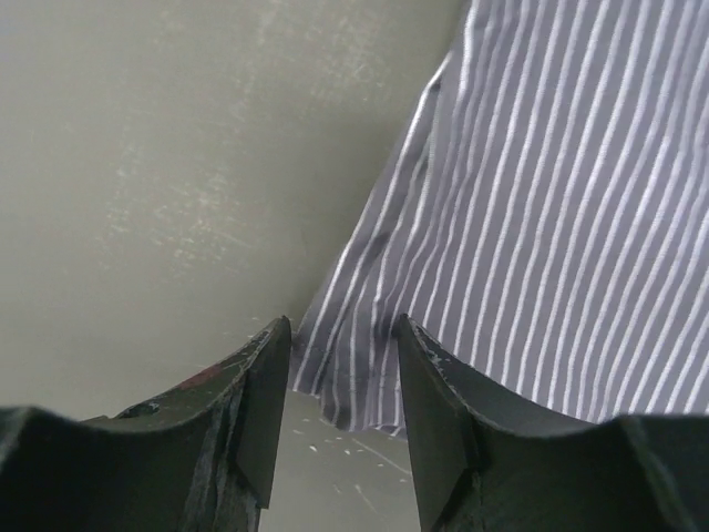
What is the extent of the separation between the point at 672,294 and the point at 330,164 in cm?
14.0

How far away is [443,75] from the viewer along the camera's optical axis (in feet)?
0.443

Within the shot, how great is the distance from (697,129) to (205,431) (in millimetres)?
177

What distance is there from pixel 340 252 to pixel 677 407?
0.159m

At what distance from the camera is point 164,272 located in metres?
0.148

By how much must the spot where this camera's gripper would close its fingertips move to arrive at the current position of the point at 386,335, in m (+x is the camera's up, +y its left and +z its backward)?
(-0.003, -0.015, -0.007)

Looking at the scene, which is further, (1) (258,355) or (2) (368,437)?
(2) (368,437)

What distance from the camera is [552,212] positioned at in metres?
0.151

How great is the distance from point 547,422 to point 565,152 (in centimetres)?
10.9

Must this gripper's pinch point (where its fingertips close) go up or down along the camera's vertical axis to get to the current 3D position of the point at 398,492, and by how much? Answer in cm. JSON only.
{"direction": "down", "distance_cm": 7.6}

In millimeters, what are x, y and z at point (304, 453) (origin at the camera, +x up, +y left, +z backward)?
(-75, 20, -176)

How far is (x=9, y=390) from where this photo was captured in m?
0.157

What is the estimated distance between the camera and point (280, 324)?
134mm

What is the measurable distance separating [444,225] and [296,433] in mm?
100

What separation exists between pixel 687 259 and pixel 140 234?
0.197 m

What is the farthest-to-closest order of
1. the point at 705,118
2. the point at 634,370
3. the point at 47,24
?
the point at 634,370
the point at 705,118
the point at 47,24

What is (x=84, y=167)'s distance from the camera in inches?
5.34

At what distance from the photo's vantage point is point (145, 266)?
0.147m

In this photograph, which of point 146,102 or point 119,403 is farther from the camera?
point 119,403

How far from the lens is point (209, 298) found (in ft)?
0.500

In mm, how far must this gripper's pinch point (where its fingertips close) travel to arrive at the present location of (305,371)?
25

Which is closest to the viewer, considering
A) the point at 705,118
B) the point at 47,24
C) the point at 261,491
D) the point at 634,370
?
the point at 261,491

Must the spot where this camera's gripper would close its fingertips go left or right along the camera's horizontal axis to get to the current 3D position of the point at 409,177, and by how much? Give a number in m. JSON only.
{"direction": "right", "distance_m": 0.022}

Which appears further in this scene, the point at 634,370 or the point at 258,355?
the point at 634,370

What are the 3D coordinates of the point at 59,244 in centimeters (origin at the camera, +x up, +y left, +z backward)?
(0.8, 9.8, -14.2)

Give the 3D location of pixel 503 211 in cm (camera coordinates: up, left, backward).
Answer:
(2.0, -5.2, -15.0)

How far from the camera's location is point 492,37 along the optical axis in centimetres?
13.3
